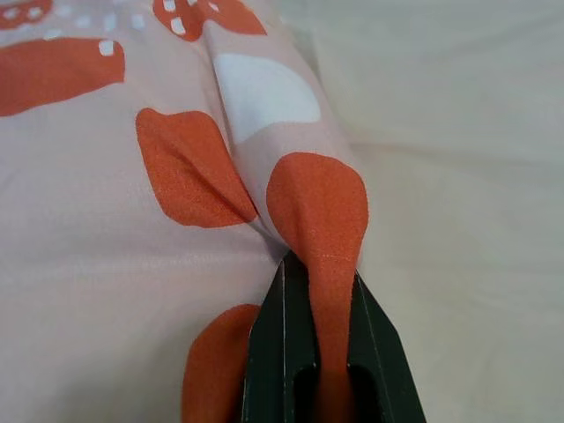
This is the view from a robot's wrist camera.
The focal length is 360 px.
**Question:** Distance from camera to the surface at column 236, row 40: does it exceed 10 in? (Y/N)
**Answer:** N.

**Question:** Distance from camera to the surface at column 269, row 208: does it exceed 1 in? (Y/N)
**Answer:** Y.

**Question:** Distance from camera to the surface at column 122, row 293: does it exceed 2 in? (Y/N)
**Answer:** Y.

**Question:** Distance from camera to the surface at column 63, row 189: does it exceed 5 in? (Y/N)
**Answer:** N.

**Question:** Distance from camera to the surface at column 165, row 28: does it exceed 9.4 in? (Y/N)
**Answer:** N.

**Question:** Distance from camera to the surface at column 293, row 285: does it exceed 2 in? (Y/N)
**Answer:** Y.

